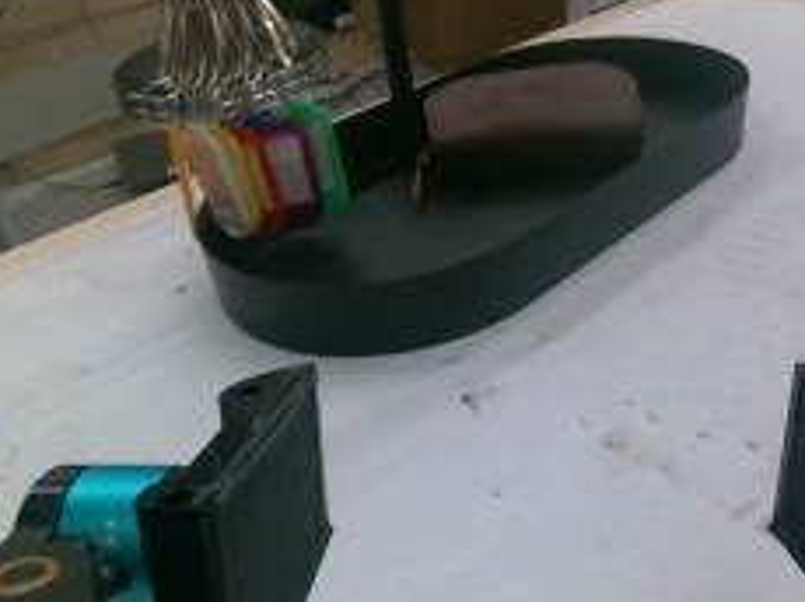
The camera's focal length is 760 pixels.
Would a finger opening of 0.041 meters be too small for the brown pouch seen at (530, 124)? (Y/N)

Y

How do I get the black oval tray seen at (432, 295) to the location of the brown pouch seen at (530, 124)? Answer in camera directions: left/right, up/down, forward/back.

right: 0.039 meters / up: 0.096 meters / forward: 0.097 meters

